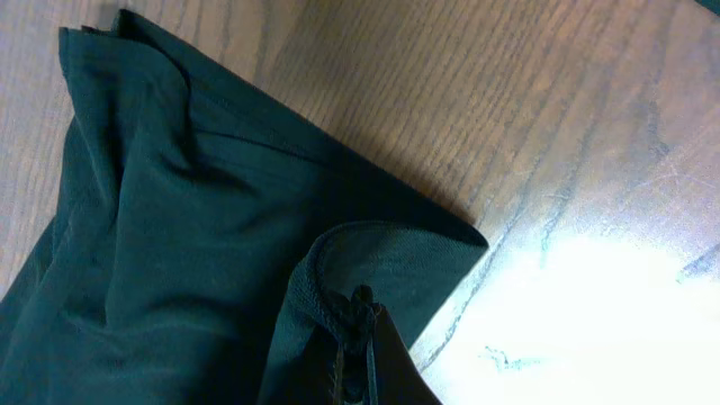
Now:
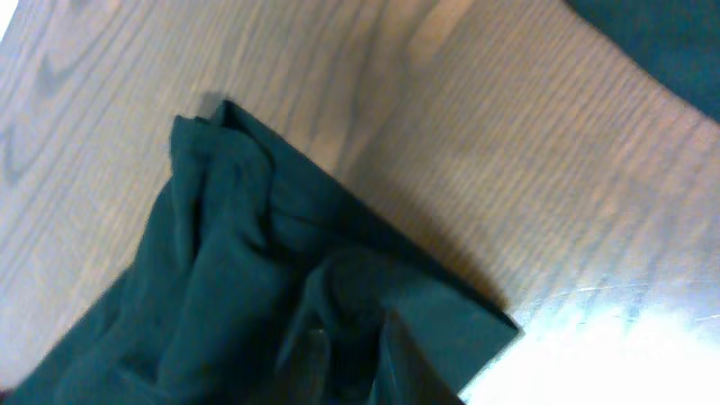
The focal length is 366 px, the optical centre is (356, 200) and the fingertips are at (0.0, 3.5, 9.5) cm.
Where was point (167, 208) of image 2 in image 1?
[76, 139]
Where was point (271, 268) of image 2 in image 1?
[203, 191]
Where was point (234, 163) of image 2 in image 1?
[144, 80]
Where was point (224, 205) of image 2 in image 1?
[137, 127]
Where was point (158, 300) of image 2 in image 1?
[89, 241]
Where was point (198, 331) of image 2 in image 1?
[138, 267]
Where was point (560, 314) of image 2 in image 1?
[498, 202]
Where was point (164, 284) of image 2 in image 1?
[92, 222]
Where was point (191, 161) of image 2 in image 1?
[90, 80]
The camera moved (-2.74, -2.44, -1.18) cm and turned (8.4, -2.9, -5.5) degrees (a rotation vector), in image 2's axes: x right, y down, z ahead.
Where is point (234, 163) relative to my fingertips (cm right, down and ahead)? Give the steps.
Match in image 1: (144, 80)
Lens distortion: small
Without the rotation = (144, 80) rotated by (-8.4, 2.9, 5.5) degrees = (185, 122)
Shift in x = 185 − 234 = -49 px
Pixels from centre = 185 − 356 = -171 px
Depth = (focal length × move right − pixels from centre × move ahead) ÷ shift = (366 × (-2.74) − (-171) × (-1.18)) ÷ (-49) = (-1002.84 − 201.78) ÷ (-49) = -1204.62 ÷ (-49) = 24.6 cm
Right of the camera = (x − centre x) × depth ÷ focal length = (234 − 356) × 24.6 ÷ 366 = -8.2 cm
Down from the camera = (y − centre y) × depth ÷ focal length = (163 − 200) × 24.6 ÷ 366 = -2.5 cm
Offset = (right, down, depth) − fingertips = (-8.2, -2.5, 24.6) − (0.0, 3.5, 9.5) = (-8.2, -6.0, 15.1) cm
Is that point where the fingertips would close? no
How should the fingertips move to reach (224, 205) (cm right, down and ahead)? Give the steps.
Match in image 1: (137, 127)
Lens distortion: small
Without the rotation = (137, 127) rotated by (-8.4, 2.9, 5.5) degrees = (171, 164)
Shift in x = 171 − 224 = -53 px
Pixels from centre = 171 − 356 = -185 px
Depth = (focal length × move right − pixels from centre × move ahead) ÷ shift = (366 × (-2.74) − (-185) × (-1.18)) ÷ (-53) = (-1002.84 − 218.3) ÷ (-53) = -1221.14 ÷ (-53) = 23.0 cm
Right of the camera = (x − centre x) × depth ÷ focal length = (224 − 356) × 23.0 ÷ 366 = -8.3 cm
Down from the camera = (y − centre y) × depth ÷ focal length = (205 − 200) × 23.0 ÷ 366 = 0.3 cm
Offset = (right, down, depth) − fingertips = (-8.3, 0.3, 23.0) − (0.0, 3.5, 9.5) = (-8.3, -3.2, 13.5) cm
Is that point where the fingertips would close? no
